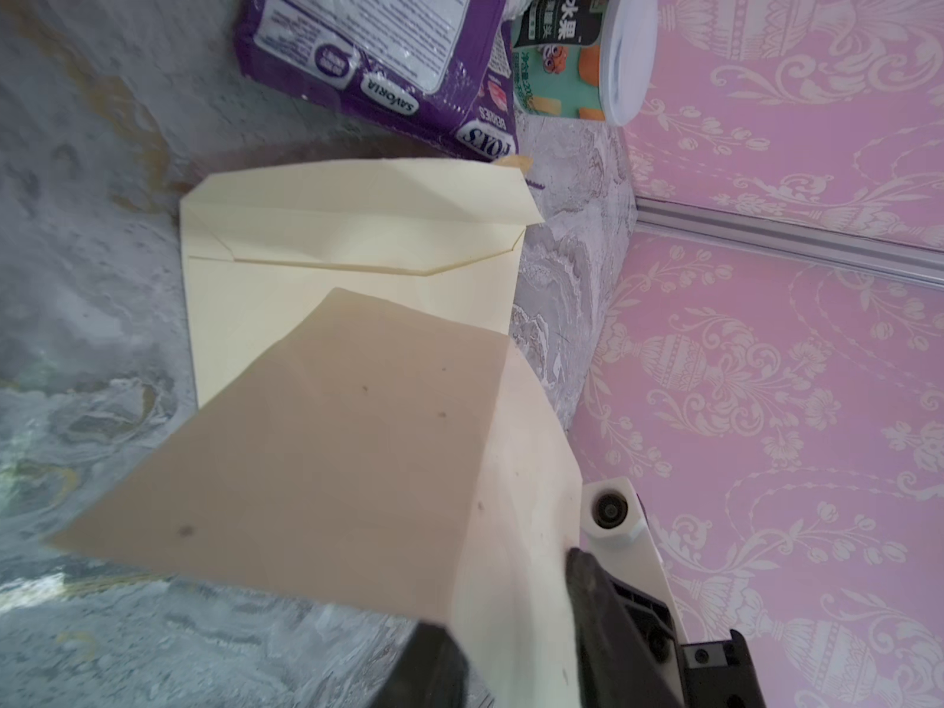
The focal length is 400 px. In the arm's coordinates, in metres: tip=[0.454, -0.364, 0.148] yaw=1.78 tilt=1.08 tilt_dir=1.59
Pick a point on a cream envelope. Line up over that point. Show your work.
Cream envelope: pixel (409, 232)
Going straight down, the gripper lands at: (218, 392)
Error right in the picture ≈ 0.104 m
Error up in the picture ≈ 0.022 m
Picture right, in the arm's axes = (cos(yaw), sin(yaw)) = (cos(1.78), sin(1.78)) = (-0.208, 0.978)
Picture up, in the arm's axes = (-sin(yaw), cos(yaw)) = (-0.978, -0.208)
Move = error right · picture right + error up · picture up = 0.104 · (-0.208, 0.978) + 0.022 · (-0.978, -0.208) = (-0.043, 0.097) m
Goal = tip + move = (0.454, -0.364) + (-0.043, 0.097) = (0.411, -0.267) m
Distance to move = √((-0.043)² + 0.097²) = 0.106 m
Lined up before moving (within 0.02 m)? 0.106 ≥ 0.02, so no
